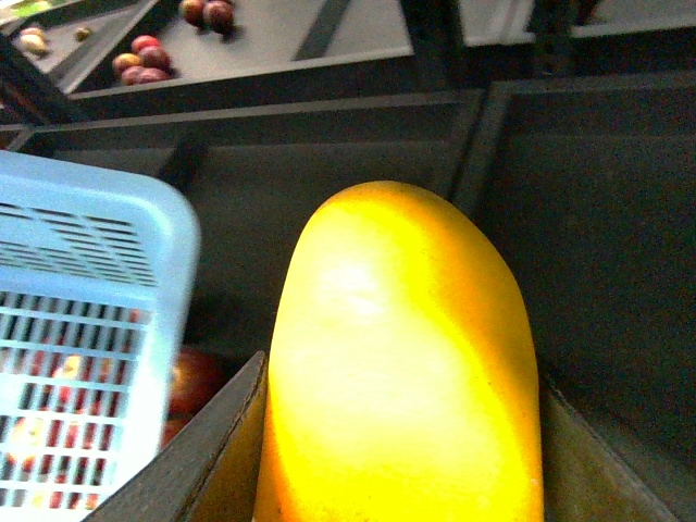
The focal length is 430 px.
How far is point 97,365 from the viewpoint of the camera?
1.219ft

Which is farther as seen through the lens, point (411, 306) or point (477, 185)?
point (477, 185)

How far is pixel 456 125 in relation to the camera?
568mm

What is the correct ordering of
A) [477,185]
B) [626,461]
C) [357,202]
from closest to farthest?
1. [626,461]
2. [357,202]
3. [477,185]

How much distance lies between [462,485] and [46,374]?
0.404 metres

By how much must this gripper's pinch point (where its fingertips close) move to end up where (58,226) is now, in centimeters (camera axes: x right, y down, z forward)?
(-18.3, -4.6, 15.9)

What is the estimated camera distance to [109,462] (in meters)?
0.361

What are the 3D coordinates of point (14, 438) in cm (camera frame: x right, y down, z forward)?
(-27.4, 14.2, 35.2)

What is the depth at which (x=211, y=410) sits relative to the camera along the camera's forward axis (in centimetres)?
7.4

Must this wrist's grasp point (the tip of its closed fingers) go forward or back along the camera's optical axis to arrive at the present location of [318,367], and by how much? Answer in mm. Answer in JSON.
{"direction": "back", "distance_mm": 24}

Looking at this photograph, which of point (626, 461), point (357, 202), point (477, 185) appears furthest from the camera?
point (477, 185)

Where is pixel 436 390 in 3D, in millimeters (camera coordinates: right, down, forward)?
(14, 20, 69)

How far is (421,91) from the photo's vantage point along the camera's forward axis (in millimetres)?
631

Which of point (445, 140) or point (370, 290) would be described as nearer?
point (370, 290)

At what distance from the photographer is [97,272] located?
1.103 feet

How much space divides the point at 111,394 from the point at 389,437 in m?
0.379

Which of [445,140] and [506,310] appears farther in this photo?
[445,140]

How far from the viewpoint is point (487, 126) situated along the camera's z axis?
0.546m

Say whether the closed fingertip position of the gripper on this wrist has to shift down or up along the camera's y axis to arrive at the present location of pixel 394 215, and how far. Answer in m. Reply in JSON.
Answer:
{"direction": "up", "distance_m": 0.032}

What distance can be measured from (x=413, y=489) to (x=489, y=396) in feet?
0.064

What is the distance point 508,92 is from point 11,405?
0.618 metres

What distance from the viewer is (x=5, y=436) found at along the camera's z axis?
352 mm

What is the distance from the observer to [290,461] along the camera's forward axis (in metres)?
0.076

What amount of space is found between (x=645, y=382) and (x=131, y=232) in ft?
1.349

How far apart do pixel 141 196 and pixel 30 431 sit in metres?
0.260

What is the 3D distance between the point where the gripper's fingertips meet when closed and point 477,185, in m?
0.442

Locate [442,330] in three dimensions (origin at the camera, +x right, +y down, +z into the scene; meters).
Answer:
(0.015, 0.010, 0.071)
